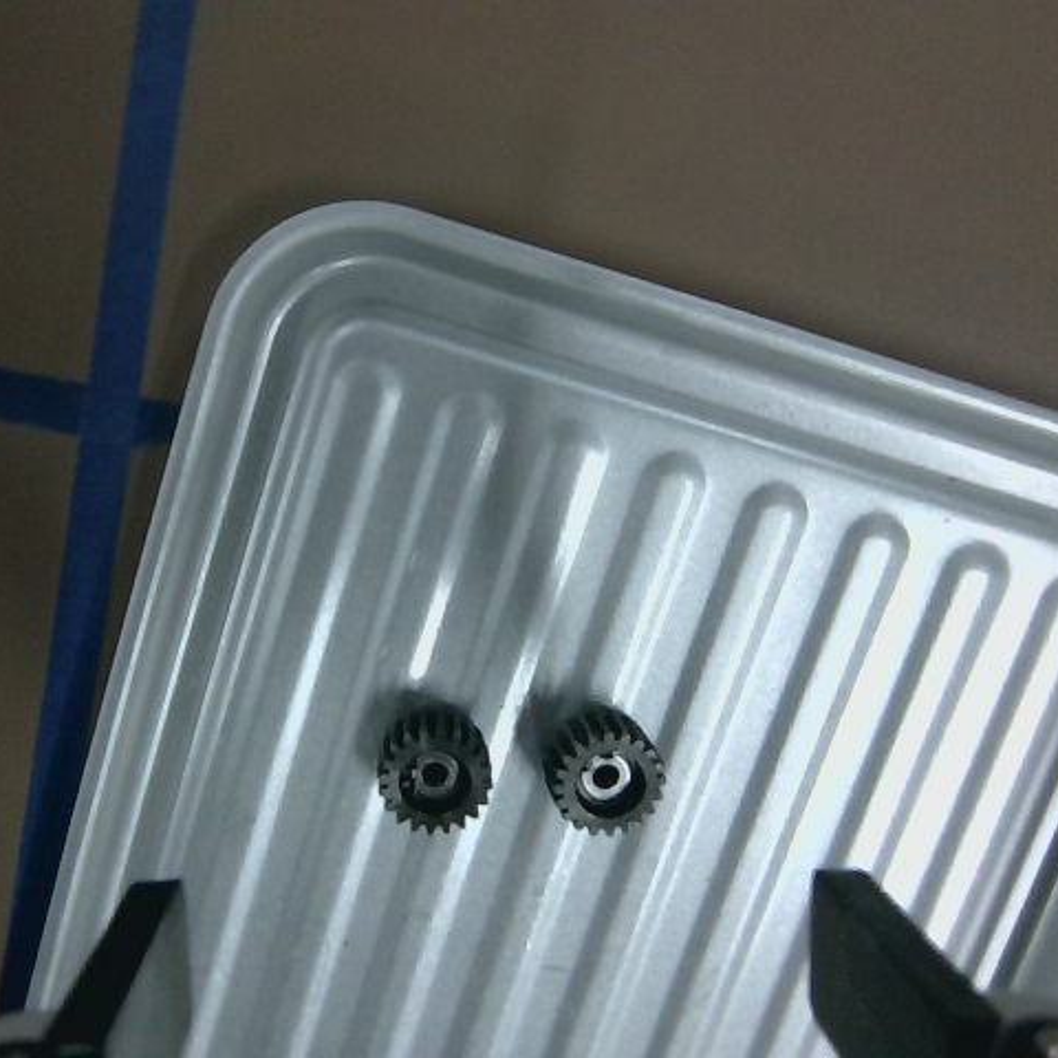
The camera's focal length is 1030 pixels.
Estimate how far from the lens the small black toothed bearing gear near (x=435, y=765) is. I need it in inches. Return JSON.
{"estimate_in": 7.7}
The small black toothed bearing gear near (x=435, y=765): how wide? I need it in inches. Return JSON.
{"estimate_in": 0.8}
